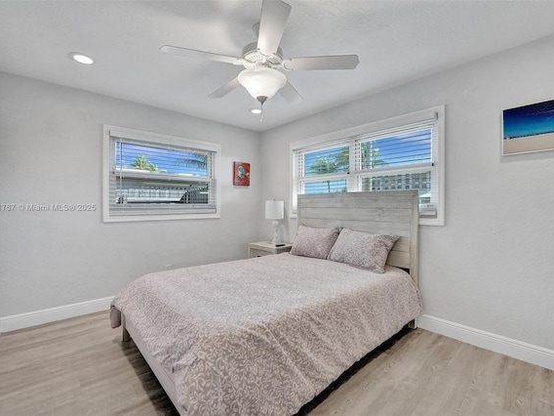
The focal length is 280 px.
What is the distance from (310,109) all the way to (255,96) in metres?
1.89

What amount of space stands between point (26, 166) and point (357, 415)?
142 inches

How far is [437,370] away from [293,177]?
9.51 ft

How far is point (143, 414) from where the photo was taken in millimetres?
1669

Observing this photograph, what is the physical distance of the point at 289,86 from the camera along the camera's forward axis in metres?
2.19

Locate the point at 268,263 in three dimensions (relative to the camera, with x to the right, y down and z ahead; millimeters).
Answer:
(-86, 596, 3007)

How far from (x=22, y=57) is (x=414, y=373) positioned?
4101mm

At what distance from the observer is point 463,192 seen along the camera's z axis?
2480 millimetres

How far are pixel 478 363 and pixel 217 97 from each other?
10.0 ft

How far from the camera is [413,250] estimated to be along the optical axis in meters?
2.74

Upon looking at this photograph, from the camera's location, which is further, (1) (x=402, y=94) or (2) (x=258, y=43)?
(1) (x=402, y=94)

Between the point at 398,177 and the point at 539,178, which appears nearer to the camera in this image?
the point at 539,178

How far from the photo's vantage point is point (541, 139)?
2067 millimetres

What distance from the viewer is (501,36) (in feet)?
6.78

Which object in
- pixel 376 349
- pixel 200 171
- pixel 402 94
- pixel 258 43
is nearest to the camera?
pixel 258 43

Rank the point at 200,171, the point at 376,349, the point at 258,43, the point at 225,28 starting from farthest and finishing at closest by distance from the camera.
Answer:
1. the point at 200,171
2. the point at 376,349
3. the point at 225,28
4. the point at 258,43

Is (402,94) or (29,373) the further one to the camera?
(402,94)

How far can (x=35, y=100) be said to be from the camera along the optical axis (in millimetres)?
2878

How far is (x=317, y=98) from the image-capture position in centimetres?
328

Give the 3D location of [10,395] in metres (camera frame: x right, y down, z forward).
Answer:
(-1.74, 1.22, 1.85)

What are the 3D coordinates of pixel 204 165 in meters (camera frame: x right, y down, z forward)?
(-1.08, -0.64, 4.19)

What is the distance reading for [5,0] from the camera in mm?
1797

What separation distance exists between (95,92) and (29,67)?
602 mm
